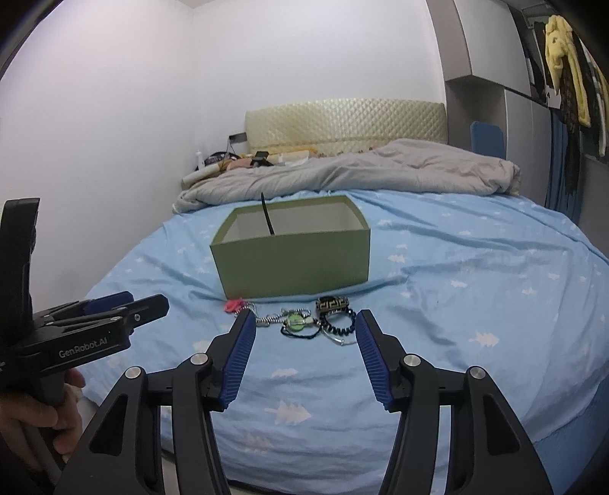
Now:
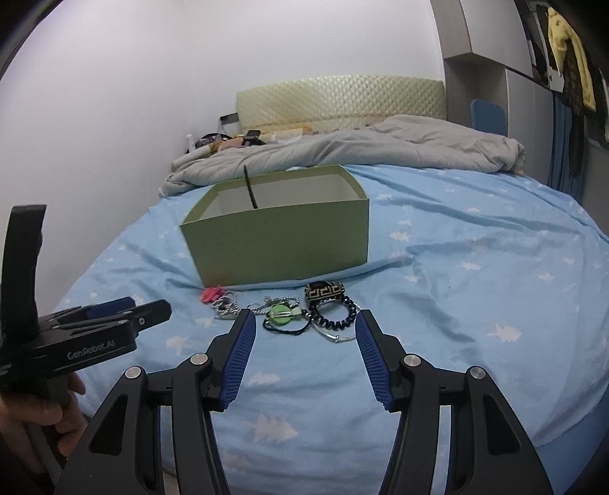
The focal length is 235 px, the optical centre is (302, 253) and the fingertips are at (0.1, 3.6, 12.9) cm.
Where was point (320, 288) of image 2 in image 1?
[329, 301]
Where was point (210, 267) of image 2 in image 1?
[232, 282]
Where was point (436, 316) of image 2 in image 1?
[425, 325]
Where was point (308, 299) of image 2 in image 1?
[318, 311]
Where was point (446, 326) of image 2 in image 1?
[432, 333]
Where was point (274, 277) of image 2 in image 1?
[289, 292]
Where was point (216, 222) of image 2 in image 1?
[239, 245]
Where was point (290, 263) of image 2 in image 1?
[303, 281]
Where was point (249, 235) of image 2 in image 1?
[269, 257]
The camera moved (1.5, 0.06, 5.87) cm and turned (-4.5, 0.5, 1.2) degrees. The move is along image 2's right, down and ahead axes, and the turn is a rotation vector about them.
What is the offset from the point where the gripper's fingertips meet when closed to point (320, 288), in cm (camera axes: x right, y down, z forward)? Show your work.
In image 1: (329, 301)
Lens distortion: small
Corrected for the turn = (329, 301) rotated by (4.5, -0.5, -1.2) degrees = (327, 281)
Parallax in x = 327 − 320 = 7 px, too small to triangulate
Estimated depth ≈ 28.7 cm
Right of the camera = (x − centre x) × depth ÷ focal length = (320 − 302) × 28.7 ÷ 235 = 2.2 cm
Down from the camera = (y − centre y) × depth ÷ focal length = (288 − 253) × 28.7 ÷ 235 = 4.3 cm
From the fingertips = (right, down, depth) − fingertips = (2.2, 4.3, 28.7) − (0.1, 3.6, 12.9) = (2.1, 0.7, 15.8) cm
Between the fingers? no
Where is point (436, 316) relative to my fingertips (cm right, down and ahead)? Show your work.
In image 1: (425, 325)
Lens distortion: large, but it mostly cancels out here
Corrected for the turn = (425, 325) rotated by (4.5, -0.5, -1.2) degrees = (421, 302)
Parallax in x = 421 − 436 = -15 px
Pixels from centre = 421 − 302 = 119 px
Depth = (focal length × move right − pixels from centre × move ahead) ÷ parallax = (235 × 1.5 − 119 × 5.87) ÷ (-15) = (352.5 − 698.53) ÷ (-15) = -346.03 ÷ (-15) = 23.1 cm
Right of the camera ≈ 15.4 cm
Down from the camera ≈ 7.2 cm
From the fingertips = (right, down, depth) − fingertips = (15.4, 7.2, 23.1) − (0.1, 3.6, 12.9) = (15.3, 3.6, 10.2) cm
Between the fingers? no
